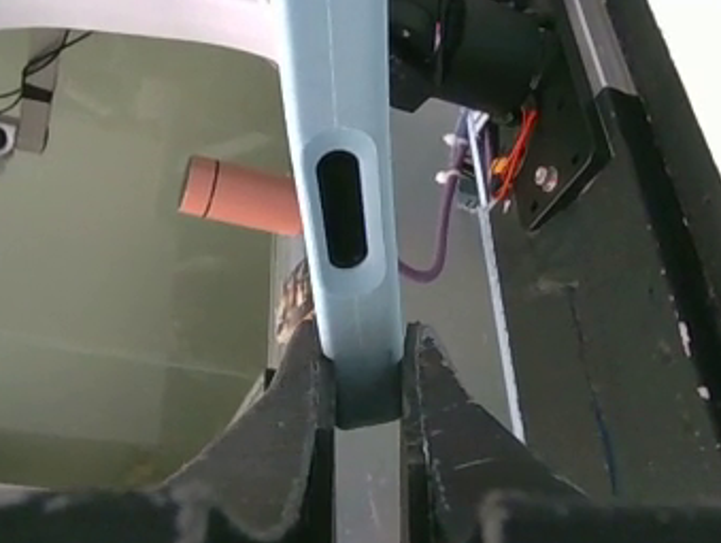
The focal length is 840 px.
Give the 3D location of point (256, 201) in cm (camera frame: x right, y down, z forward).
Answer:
(-11.2, -7.6, 89.8)

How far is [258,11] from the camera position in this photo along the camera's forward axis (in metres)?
0.420

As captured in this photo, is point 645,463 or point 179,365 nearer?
point 645,463

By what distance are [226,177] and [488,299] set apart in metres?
0.465

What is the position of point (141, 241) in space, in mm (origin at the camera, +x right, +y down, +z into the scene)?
(-394, -55, 1508)

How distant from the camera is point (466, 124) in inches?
22.36

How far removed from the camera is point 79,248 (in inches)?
59.09

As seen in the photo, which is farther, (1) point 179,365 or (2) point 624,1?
(1) point 179,365

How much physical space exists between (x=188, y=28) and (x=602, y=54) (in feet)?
0.715

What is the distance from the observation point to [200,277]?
5.127ft

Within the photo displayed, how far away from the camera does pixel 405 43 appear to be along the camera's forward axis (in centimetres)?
42.5

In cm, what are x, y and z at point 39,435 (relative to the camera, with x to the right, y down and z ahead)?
(-64.5, 32.8, 169.5)

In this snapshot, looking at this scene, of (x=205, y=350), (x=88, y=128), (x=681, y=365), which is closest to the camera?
(x=681, y=365)

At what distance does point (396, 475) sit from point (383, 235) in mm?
474

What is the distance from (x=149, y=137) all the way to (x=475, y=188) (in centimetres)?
101.7

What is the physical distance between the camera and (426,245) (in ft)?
1.958

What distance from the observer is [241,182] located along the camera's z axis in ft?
2.932

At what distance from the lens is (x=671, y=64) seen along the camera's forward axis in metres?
0.386

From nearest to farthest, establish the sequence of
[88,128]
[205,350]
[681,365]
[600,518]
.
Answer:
[600,518] < [681,365] < [88,128] < [205,350]

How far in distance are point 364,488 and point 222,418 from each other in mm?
1200

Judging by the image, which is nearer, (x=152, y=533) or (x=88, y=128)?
(x=152, y=533)

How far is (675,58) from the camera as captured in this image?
1.240 feet

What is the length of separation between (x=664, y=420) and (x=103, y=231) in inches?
51.29
